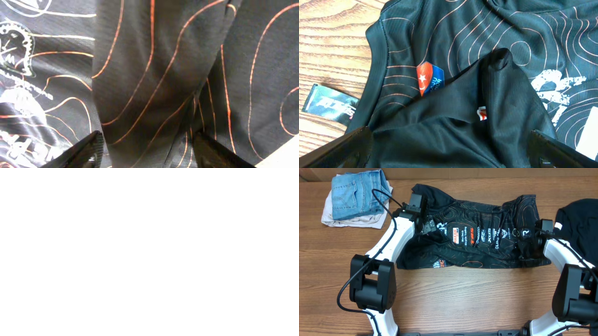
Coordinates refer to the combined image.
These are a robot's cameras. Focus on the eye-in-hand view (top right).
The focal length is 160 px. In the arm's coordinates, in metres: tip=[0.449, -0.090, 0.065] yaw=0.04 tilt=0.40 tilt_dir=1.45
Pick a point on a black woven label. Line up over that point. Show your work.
Black woven label: at (329, 103)
Spot straight below the gripper: (445, 113)
Error right in the picture ~ -0.109 m
Error up in the picture ~ 0.004 m
Picture right, in the arm's axes = (cos(yaw), sin(yaw)) = (cos(0.04), sin(0.04)) = (0.999, 0.040)
Picture up, in the arm's axes = (-sin(yaw), cos(yaw)) = (-0.040, 0.999)
Move = error right * picture right + error up * picture up = -0.109 * (0.999, 0.040) + 0.004 * (-0.040, 0.999) = (-0.109, 0.000) m
Goal = tip + move = (0.449, -0.090) + (-0.109, 0.000) = (0.340, -0.090) m
Length of the move = sqrt((-0.109)**2 + 0.000**2) = 0.109 m
Lined up before the move (within 0.02 m)? 0.109 >= 0.02, so no
